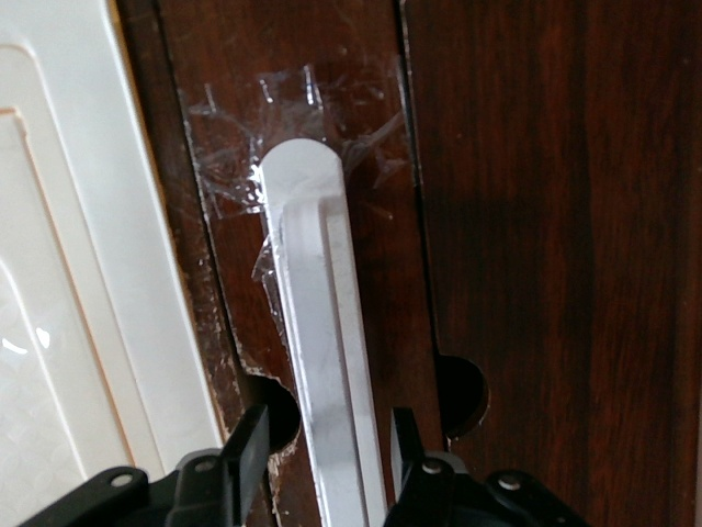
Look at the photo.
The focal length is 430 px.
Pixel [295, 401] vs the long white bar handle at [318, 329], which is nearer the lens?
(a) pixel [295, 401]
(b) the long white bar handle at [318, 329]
b
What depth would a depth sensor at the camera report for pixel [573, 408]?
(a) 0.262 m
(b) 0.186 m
b
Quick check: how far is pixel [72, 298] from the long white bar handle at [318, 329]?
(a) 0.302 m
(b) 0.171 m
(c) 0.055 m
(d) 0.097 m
d
